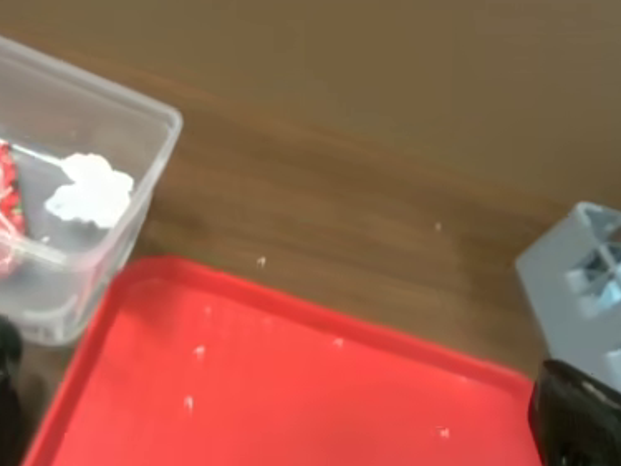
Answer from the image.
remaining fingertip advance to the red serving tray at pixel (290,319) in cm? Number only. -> 29.2
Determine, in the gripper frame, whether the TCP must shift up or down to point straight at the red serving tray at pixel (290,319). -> down
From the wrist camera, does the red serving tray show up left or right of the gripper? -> right
